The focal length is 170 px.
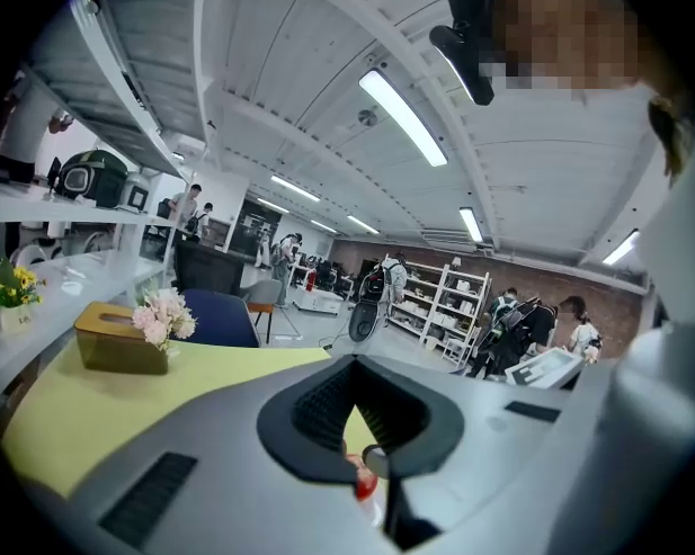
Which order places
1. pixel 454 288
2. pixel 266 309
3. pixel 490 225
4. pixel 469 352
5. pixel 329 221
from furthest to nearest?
pixel 329 221
pixel 454 288
pixel 469 352
pixel 490 225
pixel 266 309

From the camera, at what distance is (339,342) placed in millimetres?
2552

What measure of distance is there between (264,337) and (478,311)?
404.3cm

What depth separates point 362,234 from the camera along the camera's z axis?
209.53 inches

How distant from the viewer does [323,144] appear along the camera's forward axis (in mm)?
2326

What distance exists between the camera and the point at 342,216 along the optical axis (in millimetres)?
5026

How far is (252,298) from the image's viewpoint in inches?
58.45

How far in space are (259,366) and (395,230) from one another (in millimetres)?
5114

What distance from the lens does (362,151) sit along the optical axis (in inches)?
90.12

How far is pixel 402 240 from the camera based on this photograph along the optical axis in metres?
5.289

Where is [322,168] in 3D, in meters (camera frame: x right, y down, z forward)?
(-0.513, -2.222, 3.076)

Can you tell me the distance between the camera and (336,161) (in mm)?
2571

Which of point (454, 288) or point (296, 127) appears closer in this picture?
point (296, 127)

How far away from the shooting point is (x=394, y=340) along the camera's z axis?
139.50 inches

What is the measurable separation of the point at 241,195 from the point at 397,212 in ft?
14.933

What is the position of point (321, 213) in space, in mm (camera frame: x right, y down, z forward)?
(-813, -2004, 5066)

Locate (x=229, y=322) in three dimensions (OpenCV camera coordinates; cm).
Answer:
(-53.2, 20.5, 66.9)

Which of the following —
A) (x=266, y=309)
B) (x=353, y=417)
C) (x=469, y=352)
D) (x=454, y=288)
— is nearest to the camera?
(x=353, y=417)

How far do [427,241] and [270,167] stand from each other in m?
4.640

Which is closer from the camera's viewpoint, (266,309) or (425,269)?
(266,309)

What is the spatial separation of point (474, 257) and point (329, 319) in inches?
156.52

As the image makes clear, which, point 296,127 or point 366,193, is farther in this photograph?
point 366,193

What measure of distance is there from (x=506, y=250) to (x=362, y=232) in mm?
4046
